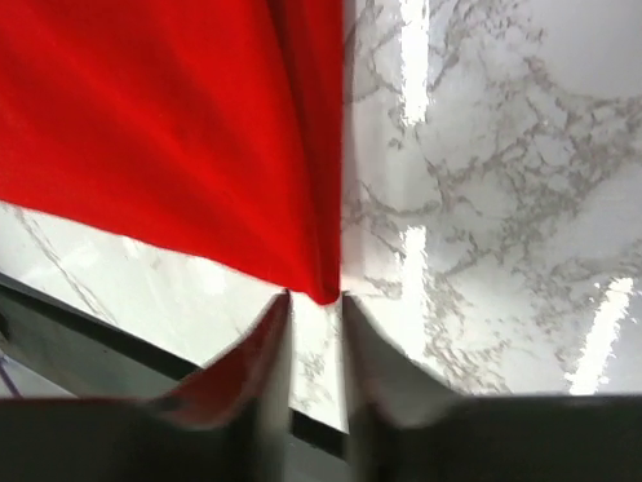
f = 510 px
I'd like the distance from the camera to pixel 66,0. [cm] 14
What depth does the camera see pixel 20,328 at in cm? 43
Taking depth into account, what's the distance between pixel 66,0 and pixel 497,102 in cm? 12
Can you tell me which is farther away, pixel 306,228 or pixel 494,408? pixel 306,228
